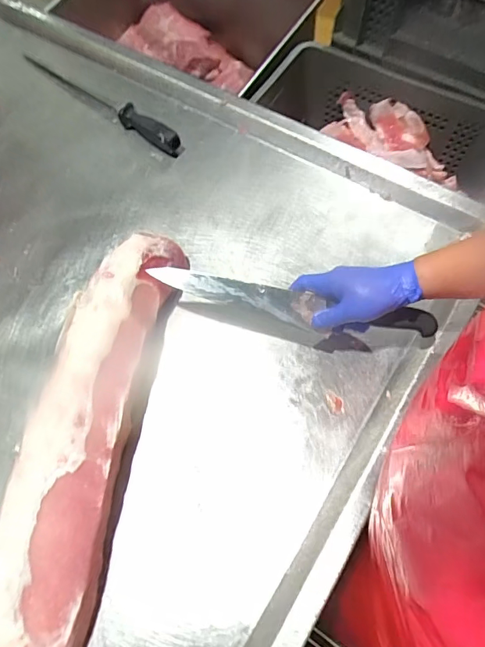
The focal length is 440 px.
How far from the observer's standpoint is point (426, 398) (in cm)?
39.5

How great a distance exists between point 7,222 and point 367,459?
65.2 cm

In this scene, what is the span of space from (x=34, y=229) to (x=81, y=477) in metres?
0.41

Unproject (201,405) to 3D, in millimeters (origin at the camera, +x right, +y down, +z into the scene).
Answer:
(-57, 114, 611)

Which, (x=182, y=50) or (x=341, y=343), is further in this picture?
(x=182, y=50)

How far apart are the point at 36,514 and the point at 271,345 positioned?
343 millimetres

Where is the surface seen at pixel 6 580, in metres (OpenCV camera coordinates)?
(-0.250, 0.272, 0.464)

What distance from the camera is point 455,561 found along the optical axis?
0.27 metres

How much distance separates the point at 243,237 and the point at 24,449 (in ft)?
1.36

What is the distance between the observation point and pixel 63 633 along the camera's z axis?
0.46m

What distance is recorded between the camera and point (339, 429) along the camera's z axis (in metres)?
0.56

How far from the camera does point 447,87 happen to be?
913 millimetres

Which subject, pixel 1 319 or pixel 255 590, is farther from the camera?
pixel 1 319

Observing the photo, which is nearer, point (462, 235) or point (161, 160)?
point (462, 235)

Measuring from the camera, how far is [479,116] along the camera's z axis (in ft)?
2.97

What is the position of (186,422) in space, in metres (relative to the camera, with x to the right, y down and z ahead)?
(-0.077, 0.138, 0.610)

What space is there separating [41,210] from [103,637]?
606mm

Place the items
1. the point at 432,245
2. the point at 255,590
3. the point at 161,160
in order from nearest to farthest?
the point at 255,590 < the point at 432,245 < the point at 161,160

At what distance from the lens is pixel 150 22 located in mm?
1323

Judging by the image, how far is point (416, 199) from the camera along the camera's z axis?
669mm

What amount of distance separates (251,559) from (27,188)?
665 millimetres

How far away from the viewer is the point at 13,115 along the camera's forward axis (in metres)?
0.79

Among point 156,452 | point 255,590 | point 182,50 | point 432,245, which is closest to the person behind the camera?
point 255,590
